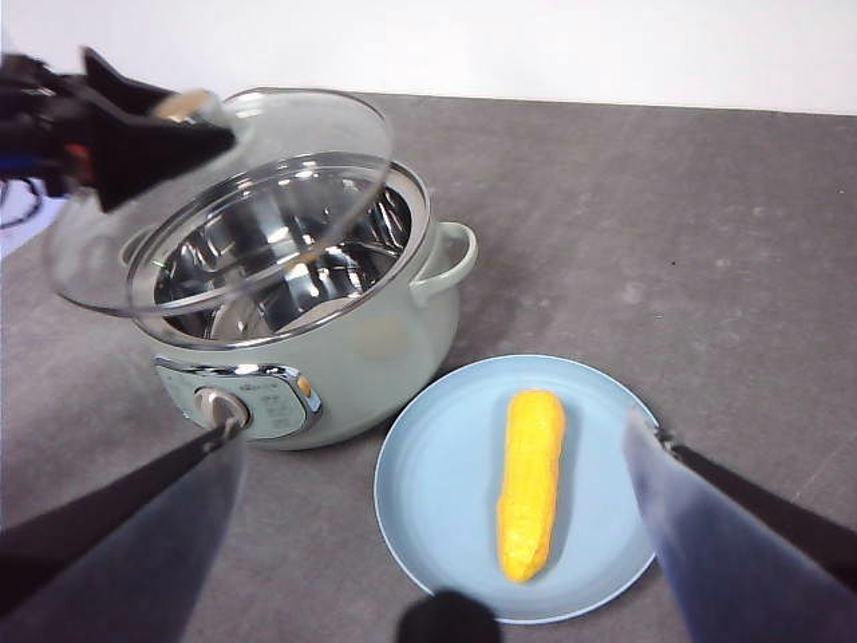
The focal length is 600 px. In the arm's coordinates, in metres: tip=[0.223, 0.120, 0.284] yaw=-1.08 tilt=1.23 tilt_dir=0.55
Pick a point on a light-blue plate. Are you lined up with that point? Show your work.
Light-blue plate: pixel (438, 472)
Spot straight below the gripper: below the image
Gap right in the image ≈ -0.039 m
Gap up in the image ≈ 0.172 m
Image right, in the arm's axes = (cos(yaw), sin(yaw)) = (cos(-1.08), sin(-1.08)) = (0.471, -0.882)
Image up, in the arm's axes = (-sin(yaw), cos(yaw)) = (0.882, 0.471)
Move = gap right × image right + gap up × image up = -0.039 × (0.471, -0.882) + 0.172 × (0.882, 0.471) = (0.133, 0.115) m
Target = tip + move = (0.223, 0.120) + (0.133, 0.115) = (0.356, 0.235) m
Length of the move = √(0.133² + 0.115²) = 0.176 m
Lined up (within 0.02 m)? 0.176 ≥ 0.02, so no
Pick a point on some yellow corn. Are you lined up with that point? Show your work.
Yellow corn: pixel (533, 415)
Spot straight below the gripper: below the image
Gap right in the image ≈ 0.032 m
Gap up in the image ≈ 0.183 m
Image right, in the arm's axes = (cos(yaw), sin(yaw)) = (cos(-1.08), sin(-1.08)) = (0.471, -0.882)
Image up, in the arm's axes = (-sin(yaw), cos(yaw)) = (0.882, 0.471)
Move = gap right × image right + gap up × image up = 0.032 × (0.471, -0.882) + 0.183 × (0.882, 0.471) = (0.176, 0.058) m
Target = tip + move = (0.223, 0.120) + (0.176, 0.058) = (0.399, 0.178) m
Length of the move = √(0.176² + 0.058²) = 0.185 m
Lined up (within 0.02 m)? 0.185 ≥ 0.02, so no
